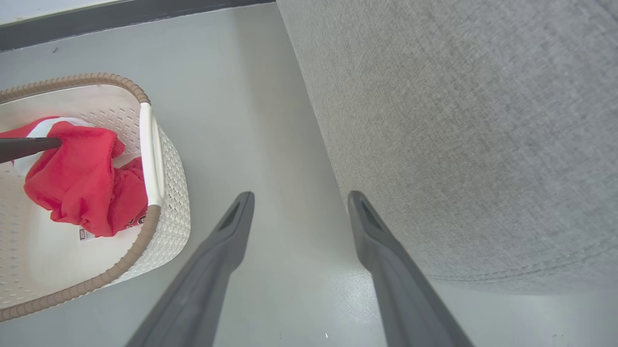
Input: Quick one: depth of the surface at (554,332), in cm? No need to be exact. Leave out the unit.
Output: 33
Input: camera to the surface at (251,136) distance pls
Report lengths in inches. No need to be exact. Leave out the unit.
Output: 16
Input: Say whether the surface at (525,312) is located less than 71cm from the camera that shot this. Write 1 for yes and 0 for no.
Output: 1
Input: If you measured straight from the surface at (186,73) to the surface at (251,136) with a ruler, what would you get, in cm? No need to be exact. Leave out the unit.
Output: 18
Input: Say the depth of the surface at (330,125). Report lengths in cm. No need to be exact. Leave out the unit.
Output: 24
